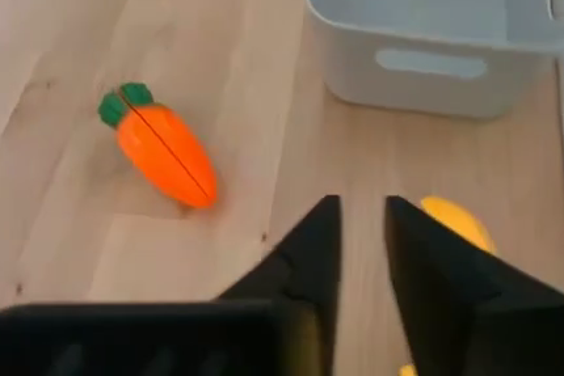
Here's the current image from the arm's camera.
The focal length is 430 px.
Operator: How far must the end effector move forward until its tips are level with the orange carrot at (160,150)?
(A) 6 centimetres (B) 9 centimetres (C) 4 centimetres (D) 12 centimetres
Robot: D
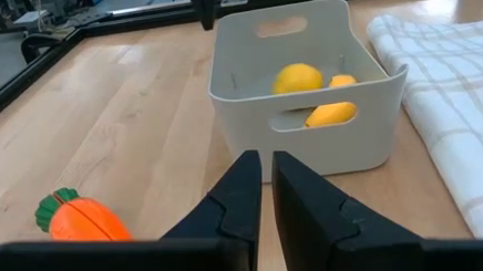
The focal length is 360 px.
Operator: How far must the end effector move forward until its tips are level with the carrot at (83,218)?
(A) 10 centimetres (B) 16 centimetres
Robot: A
